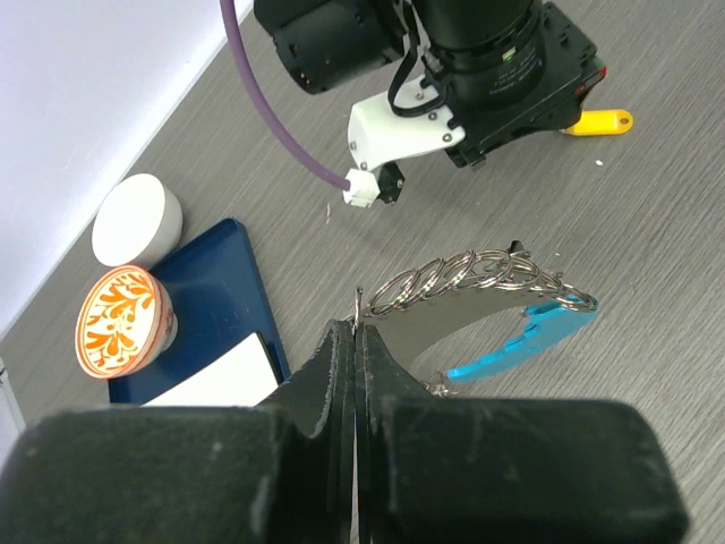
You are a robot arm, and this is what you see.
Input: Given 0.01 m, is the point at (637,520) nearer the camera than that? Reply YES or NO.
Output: NO
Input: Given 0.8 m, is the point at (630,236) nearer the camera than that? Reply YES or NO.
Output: YES
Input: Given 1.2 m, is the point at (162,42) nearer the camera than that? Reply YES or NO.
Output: YES
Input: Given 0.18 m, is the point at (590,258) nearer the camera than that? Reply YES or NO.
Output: NO
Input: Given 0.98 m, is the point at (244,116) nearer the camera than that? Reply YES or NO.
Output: YES
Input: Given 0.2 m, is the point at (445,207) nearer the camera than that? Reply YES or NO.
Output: NO
